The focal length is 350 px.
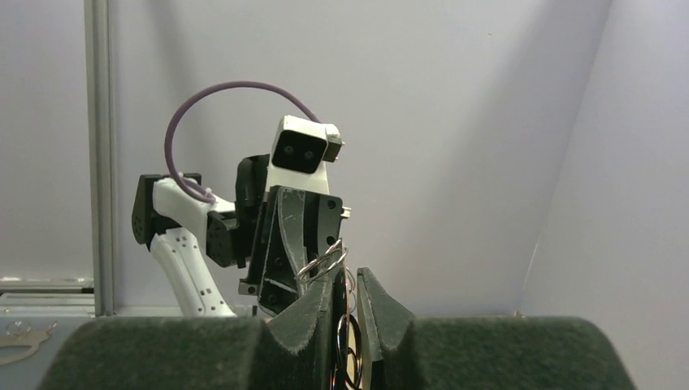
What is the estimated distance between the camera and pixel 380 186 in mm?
812

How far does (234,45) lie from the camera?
65.9 centimetres

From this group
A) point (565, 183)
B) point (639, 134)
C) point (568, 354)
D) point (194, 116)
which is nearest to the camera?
point (568, 354)

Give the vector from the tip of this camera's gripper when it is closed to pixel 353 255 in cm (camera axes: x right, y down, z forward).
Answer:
(0.7, 10.7, 69.7)

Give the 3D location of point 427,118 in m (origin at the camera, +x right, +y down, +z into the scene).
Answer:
(0.172, -0.183, 0.791)

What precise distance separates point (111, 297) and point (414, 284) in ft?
2.25

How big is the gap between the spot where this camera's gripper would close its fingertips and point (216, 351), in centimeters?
11.7

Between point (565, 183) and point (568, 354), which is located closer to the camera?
point (568, 354)

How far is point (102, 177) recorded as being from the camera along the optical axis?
2.132 feet

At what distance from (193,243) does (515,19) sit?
0.80 metres

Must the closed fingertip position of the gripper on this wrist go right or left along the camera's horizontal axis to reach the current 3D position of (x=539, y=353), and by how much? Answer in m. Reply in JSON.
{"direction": "right", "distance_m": 0.019}

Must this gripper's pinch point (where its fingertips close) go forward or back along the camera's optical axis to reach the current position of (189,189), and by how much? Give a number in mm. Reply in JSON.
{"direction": "forward", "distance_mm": 341}

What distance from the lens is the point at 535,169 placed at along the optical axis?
897mm

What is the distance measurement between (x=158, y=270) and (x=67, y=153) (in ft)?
1.01

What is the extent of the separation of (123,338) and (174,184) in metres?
0.54

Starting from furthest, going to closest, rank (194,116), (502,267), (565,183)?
(502,267) → (565,183) → (194,116)

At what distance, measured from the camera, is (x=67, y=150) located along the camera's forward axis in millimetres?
728

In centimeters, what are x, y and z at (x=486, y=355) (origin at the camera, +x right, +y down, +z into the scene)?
(1.2, 1.4, 3.2)

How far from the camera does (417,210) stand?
2.798ft

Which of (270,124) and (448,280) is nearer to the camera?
(270,124)

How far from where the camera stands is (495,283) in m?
0.98

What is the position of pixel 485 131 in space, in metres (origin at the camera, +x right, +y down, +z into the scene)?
(0.318, -0.162, 0.834)

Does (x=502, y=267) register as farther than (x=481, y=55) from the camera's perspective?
Yes

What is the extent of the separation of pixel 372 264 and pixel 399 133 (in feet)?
1.05

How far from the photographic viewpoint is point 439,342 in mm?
33

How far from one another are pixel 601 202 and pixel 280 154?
79.8 centimetres

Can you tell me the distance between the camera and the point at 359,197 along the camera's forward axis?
0.81 metres
